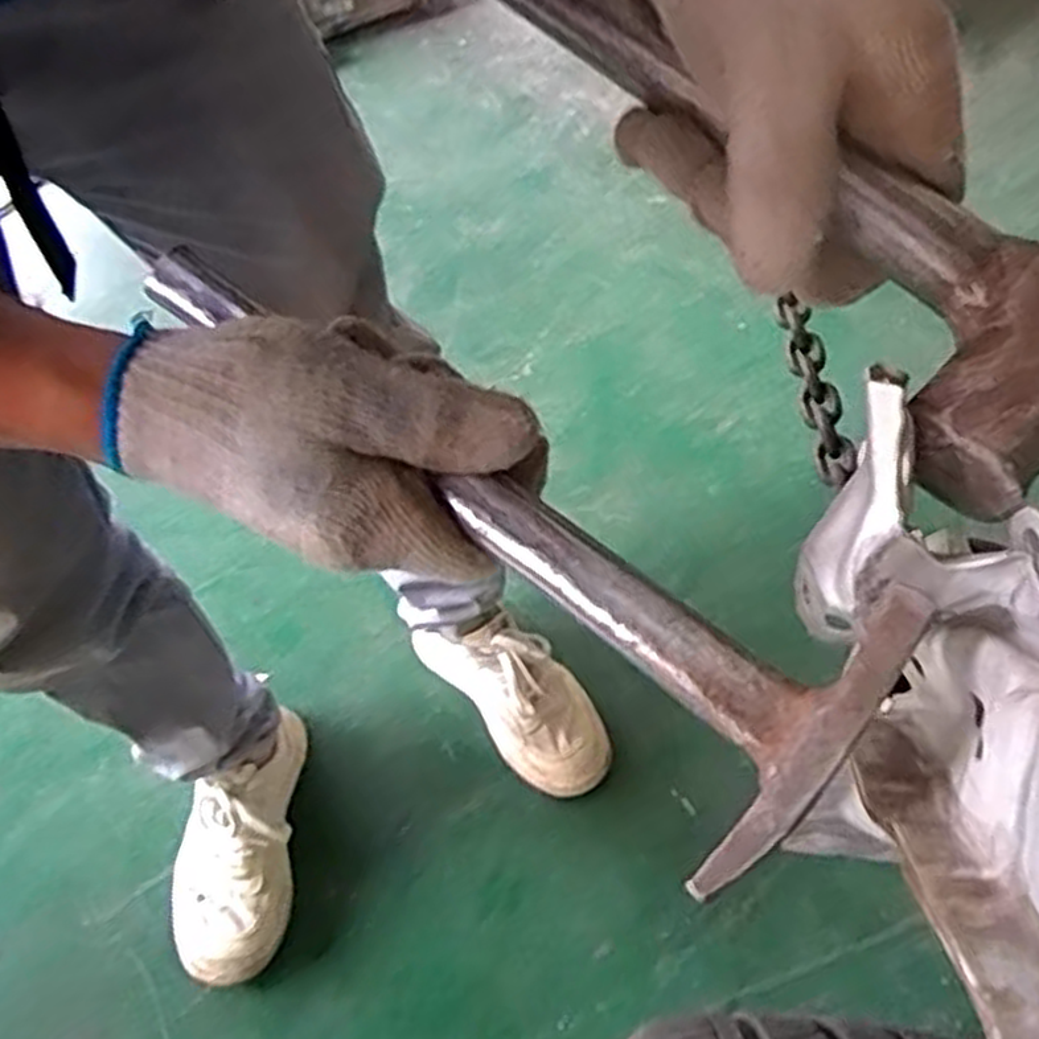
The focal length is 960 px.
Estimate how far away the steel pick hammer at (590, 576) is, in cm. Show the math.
Edges: (170, 251), (736, 881)
Real span parallel to the image plane ≈ 27.3 cm
Apparent span = √((736 − 170)² + (881 − 251)²) = 847 px
Depth = focal length × real span ÷ apparent span = 960 × 27.3 ÷ 847 = 30.9 cm
